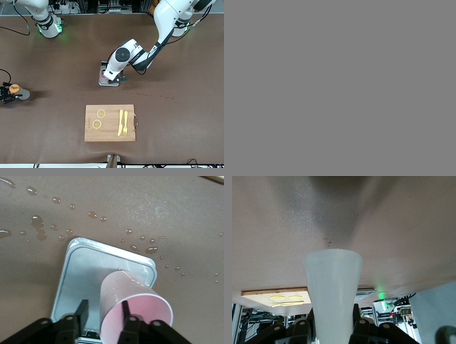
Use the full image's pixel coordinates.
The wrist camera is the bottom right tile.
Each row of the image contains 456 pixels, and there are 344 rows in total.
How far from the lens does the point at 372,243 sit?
289 mm

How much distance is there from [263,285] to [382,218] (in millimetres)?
449

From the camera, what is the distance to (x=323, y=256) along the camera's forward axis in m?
0.141

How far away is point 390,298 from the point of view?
4.151ft

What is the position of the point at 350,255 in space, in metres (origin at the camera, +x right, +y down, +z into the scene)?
(0.006, -0.005, 0.146)

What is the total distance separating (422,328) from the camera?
5.975 feet

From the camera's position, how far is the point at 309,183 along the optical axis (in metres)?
0.150

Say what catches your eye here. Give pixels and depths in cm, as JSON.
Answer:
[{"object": "whitish bottle", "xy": [333, 288], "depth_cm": 13.6}]

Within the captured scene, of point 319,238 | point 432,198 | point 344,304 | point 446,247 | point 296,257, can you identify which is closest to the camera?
point 344,304

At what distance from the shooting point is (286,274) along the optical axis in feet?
1.325

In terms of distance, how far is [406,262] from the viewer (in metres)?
0.421

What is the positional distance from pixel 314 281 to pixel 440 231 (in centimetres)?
27.6

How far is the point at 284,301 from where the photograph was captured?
707mm

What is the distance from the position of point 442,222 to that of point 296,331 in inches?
11.43

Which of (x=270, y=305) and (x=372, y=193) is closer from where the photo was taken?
(x=372, y=193)

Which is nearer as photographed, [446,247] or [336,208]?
[336,208]

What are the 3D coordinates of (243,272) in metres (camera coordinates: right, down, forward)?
(-0.268, 0.032, 0.354)

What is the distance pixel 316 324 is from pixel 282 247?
18.1cm
